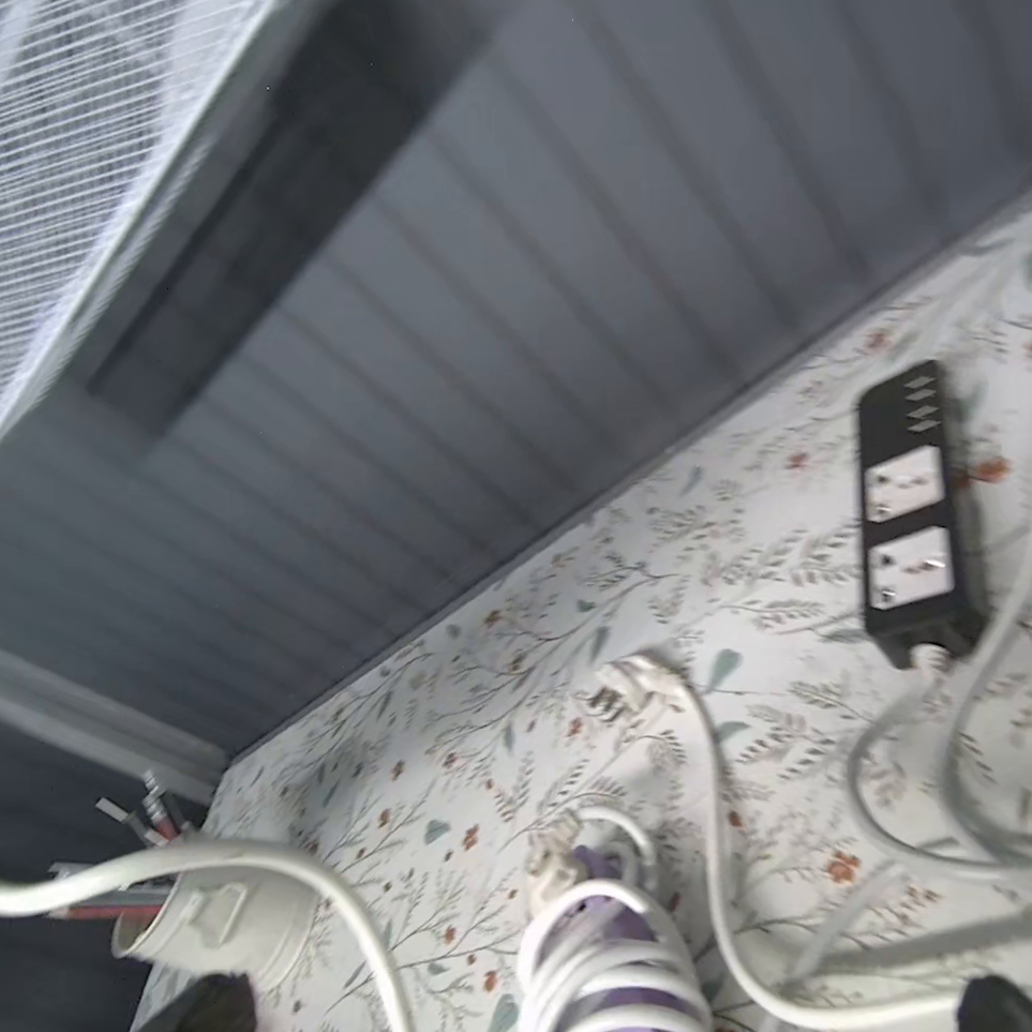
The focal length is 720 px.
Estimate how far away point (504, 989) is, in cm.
41.8
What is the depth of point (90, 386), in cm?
57.7
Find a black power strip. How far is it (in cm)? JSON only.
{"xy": [909, 453], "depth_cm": 36.9}
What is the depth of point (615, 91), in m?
0.436
